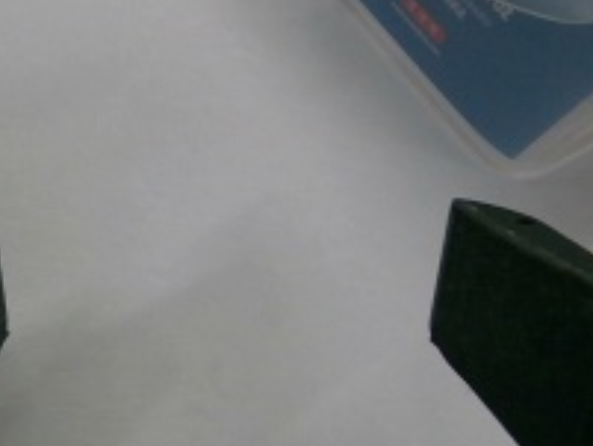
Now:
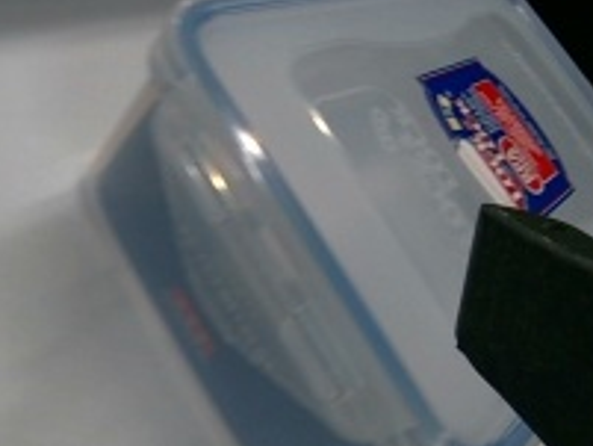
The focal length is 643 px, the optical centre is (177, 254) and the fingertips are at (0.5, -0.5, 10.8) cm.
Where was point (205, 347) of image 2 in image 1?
[436, 37]
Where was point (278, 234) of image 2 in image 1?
out of view
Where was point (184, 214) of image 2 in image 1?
out of view
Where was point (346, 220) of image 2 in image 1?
out of view
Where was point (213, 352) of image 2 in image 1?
[446, 39]
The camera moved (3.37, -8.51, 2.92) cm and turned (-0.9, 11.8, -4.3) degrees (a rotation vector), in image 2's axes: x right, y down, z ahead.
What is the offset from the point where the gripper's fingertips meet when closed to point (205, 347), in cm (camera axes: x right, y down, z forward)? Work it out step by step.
In image 1: (436, 37)
Lens distortion: small
With the camera's turn undone = (436, 37) rotated by (0.9, -11.8, 4.3) degrees = (308, 53)
Parallax in y = 53 - 347 = -294 px
Pixels from centre = 53 - 254 = -201 px
Depth = (focal length · move down - pixels from centre · move ahead) / parallax = (643 · (-8.51) - (-201) · 2.92) / (-294) = (-5471.93 - (-586.92)) / (-294) = -4885.01 / (-294) = 16.6 cm
Right of the camera = (x - centre x) · depth / focal length = (205 - 177) · 16.6 / 643 = 0.7 cm
Down from the camera = (y - centre y) · depth / focal length = (347 - 254) · 16.6 / 643 = 2.4 cm
From the fingertips = (right, down, depth) - fingertips = (0.7, 2.4, 16.6) - (0.5, -0.5, 10.8) = (0.2, 2.9, 5.8) cm
Between the fingers? no
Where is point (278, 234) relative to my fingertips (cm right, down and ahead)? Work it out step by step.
In image 1: out of view, so can't triangulate
Depth ≈ 13.1 cm
Right of the camera = (x - centre x) · depth / focal length = (278 - 177) · 13.1 / 643 = 2.1 cm
Down from the camera = (y - centre y) · depth / focal length = (234 - 254) · 13.1 / 643 = -0.4 cm
From the fingertips = (right, down, depth) - fingertips = (2.1, -0.4, 13.1) - (0.5, -0.5, 10.8) = (1.6, 0.1, 2.3) cm
Between the fingers? no
